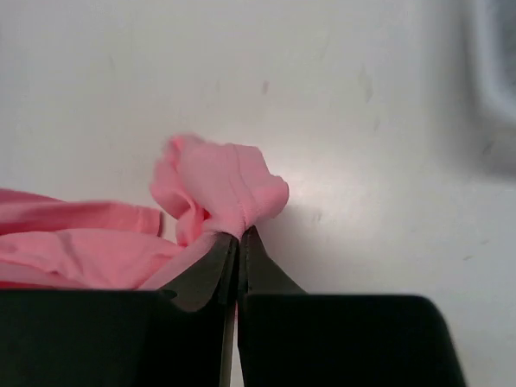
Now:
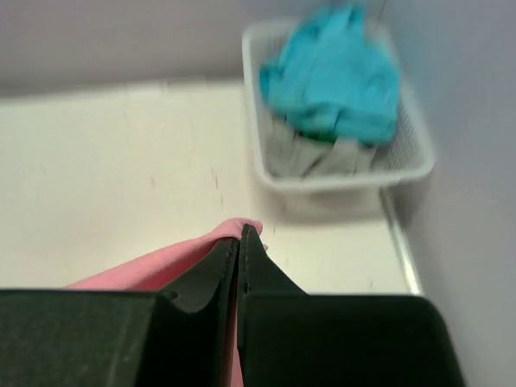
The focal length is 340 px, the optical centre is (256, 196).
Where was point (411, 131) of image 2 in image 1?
out of view
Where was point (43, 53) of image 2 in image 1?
out of view
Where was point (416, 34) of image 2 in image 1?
out of view
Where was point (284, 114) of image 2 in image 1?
out of view
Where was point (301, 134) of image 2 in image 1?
out of view
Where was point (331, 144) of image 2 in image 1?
out of view
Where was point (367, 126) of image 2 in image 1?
out of view
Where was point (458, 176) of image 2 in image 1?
out of view
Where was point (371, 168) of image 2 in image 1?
out of view
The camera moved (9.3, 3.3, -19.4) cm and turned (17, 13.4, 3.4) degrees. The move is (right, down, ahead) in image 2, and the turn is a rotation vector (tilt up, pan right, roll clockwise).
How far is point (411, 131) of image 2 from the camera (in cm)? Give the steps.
In image 1: out of view, so can't triangulate
Estimated depth ≈ 52.9 cm
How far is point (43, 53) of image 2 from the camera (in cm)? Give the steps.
In image 1: out of view, so can't triangulate
Estimated depth ≈ 62.6 cm
